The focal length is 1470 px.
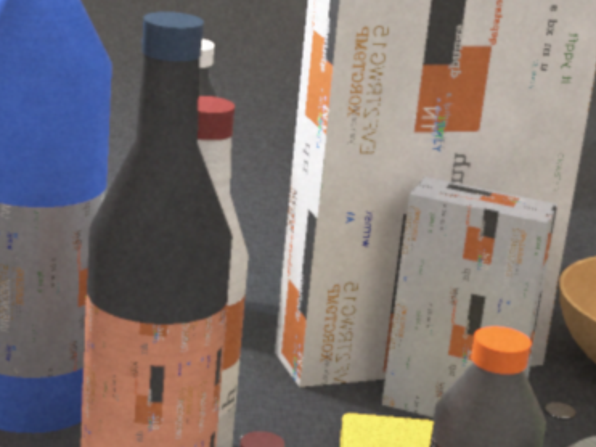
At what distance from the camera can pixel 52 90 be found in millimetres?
855

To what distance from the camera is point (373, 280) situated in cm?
101.3

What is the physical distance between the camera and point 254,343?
1.084m

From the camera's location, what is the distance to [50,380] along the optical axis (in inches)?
36.50

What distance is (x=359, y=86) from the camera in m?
0.951

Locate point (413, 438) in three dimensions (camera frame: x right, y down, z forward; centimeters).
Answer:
(7.3, 13.5, 92.2)

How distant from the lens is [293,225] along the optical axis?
3.356 ft

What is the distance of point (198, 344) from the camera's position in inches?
30.50

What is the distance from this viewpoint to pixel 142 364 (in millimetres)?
769

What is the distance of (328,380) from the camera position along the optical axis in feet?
3.386

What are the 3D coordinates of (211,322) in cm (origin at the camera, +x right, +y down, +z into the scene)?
(-4.6, 5.2, 77.6)

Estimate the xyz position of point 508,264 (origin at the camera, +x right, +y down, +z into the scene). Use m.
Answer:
(0.136, 0.026, 0.947)
